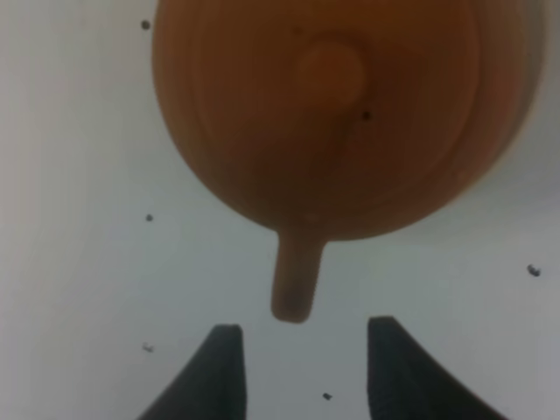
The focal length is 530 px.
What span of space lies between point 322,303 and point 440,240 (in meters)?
0.048

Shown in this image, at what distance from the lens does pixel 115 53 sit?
0.181 meters

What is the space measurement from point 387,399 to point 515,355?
11.4cm

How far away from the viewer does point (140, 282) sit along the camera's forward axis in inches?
8.10

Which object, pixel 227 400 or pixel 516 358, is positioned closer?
pixel 227 400

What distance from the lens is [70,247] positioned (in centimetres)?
20.7

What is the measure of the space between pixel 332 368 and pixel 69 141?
12.8 centimetres

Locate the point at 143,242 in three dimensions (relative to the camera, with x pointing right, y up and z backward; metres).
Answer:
(-0.052, -0.012, -0.200)

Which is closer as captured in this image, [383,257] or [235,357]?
[235,357]

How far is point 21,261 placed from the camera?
0.701 ft

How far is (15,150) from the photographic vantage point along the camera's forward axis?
0.199 metres

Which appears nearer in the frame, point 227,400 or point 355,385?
point 227,400

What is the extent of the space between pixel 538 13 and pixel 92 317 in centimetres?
18.9

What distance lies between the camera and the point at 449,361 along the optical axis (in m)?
0.191

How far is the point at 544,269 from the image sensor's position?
0.174 metres

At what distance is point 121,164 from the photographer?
0.193m

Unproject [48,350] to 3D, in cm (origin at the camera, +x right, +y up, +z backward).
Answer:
(-9.7, -5.8, -22.5)
